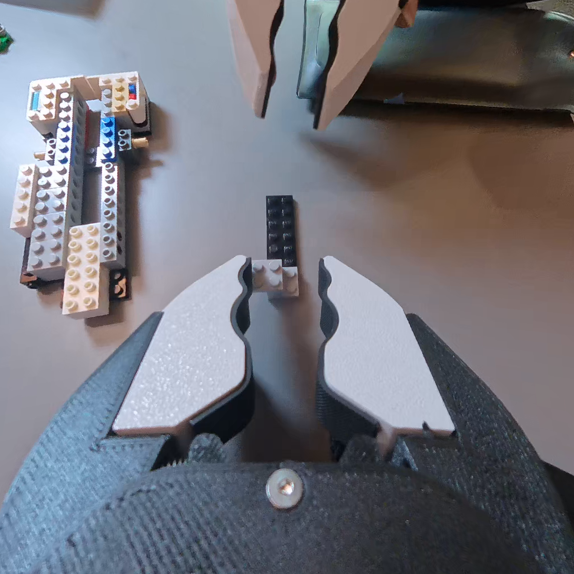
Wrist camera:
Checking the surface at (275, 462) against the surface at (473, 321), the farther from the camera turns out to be the surface at (473, 321).
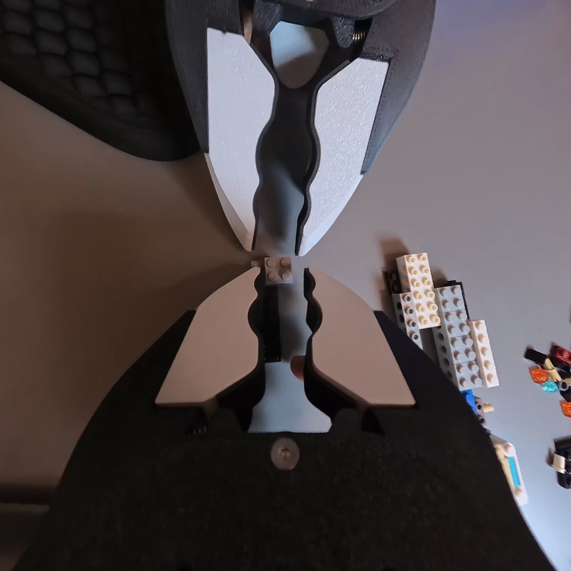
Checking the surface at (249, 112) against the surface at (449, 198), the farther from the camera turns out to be the surface at (449, 198).
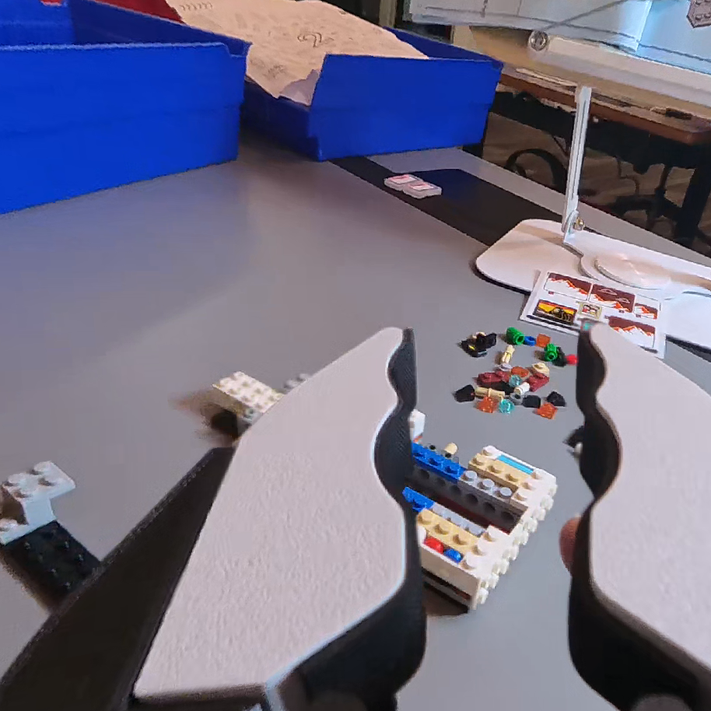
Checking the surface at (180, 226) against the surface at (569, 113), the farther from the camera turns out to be the surface at (569, 113).
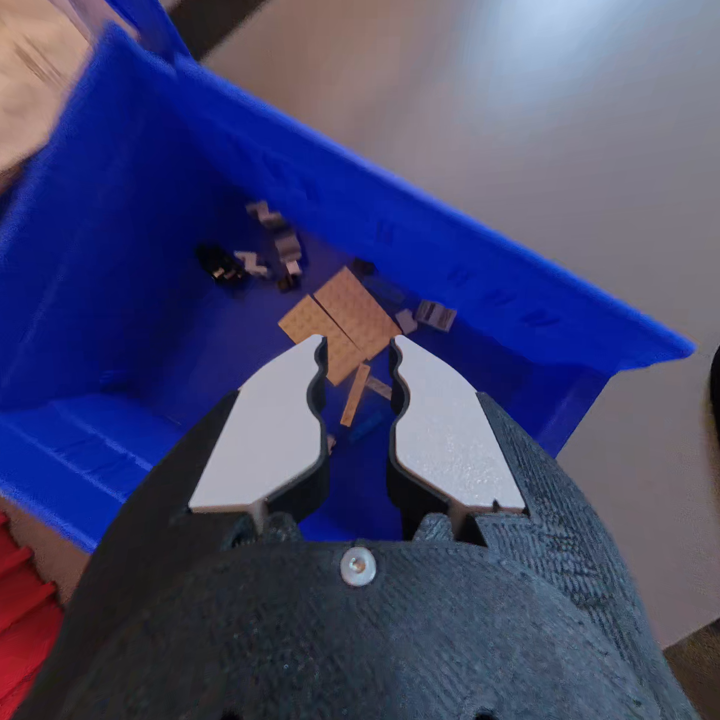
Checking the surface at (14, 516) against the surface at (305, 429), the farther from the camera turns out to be the surface at (14, 516).
